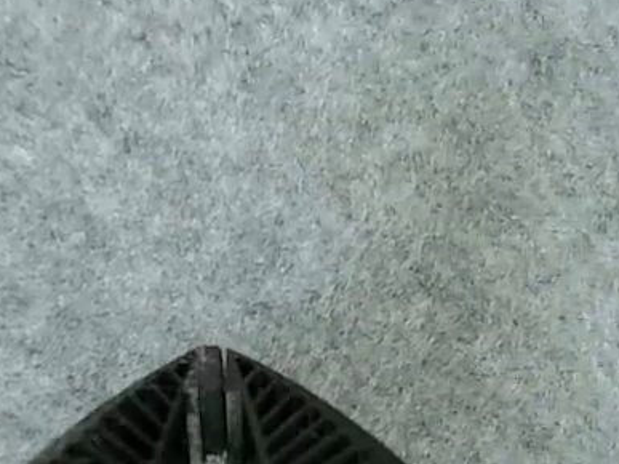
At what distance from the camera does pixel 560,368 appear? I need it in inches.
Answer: 7.6in or so.
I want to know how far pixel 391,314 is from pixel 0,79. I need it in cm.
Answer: Best guess: 10.4cm.
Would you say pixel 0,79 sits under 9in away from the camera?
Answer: Yes
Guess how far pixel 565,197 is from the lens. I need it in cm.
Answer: 20.1cm.
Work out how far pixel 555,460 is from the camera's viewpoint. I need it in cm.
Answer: It's about 18.8cm away.
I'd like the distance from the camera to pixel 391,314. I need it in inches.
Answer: Estimated at 7.0in.
